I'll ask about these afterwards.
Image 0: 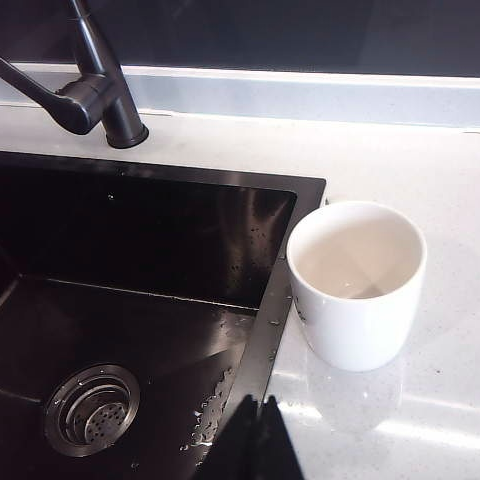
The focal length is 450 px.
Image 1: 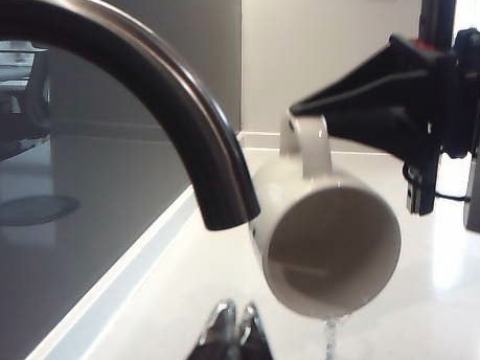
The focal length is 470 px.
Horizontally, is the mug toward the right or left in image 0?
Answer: right
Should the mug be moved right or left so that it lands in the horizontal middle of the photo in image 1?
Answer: left
